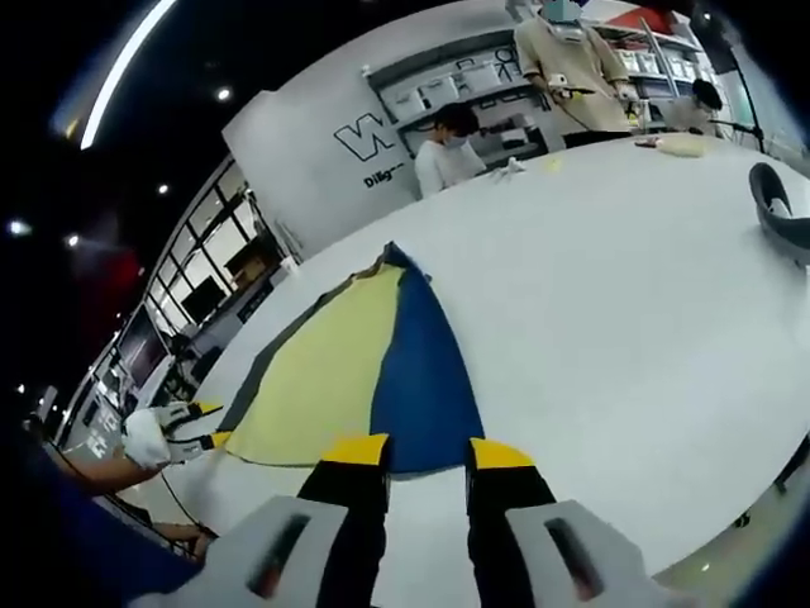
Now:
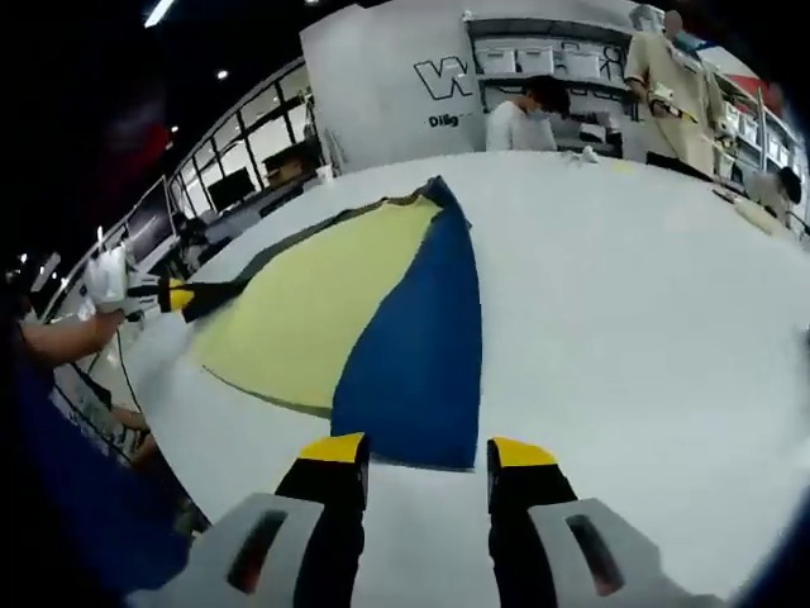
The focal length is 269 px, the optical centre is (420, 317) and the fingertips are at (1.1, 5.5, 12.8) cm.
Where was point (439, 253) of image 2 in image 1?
[413, 312]
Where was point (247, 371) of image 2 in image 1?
[283, 451]
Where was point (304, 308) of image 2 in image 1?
[317, 390]
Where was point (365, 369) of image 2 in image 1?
[386, 421]
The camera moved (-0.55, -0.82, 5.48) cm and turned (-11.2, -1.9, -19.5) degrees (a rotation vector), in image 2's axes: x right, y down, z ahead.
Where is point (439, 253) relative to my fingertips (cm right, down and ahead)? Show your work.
Same point in image 1: (413, 312)
Lens distortion: small
Corrected for the turn = (413, 312) rotated by (11.2, 1.9, 19.5) degrees = (433, 259)
Parallax in x = 433 − 439 = -6 px, too small to triangulate
Estimated depth ≈ 24.8 cm
Right of the camera = (x − centre x) × depth / focal length = (439 − 420) × 24.8 / 269 = 1.8 cm
Down from the camera = (y − centre y) × depth / focal length = (253 − 317) × 24.8 / 269 = -5.9 cm
From the fingertips = (right, down, depth) − fingertips = (1.8, -5.9, 24.8) − (1.1, 5.5, 12.8) = (0.7, -11.4, 12.0) cm
Is that point where the fingertips would close? no
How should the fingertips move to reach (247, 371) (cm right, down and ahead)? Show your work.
Same point in image 1: (283, 451)
Lens distortion: too large to triangulate
Estimated depth ≈ 22.1 cm
Right of the camera ≈ -17.1 cm
Down from the camera ≈ 5.3 cm
From the fingertips = (right, down, depth) − fingertips = (-17.1, 5.3, 22.1) − (1.1, 5.5, 12.8) = (-18.2, -0.2, 9.3) cm
Is that point where the fingertips would close? no
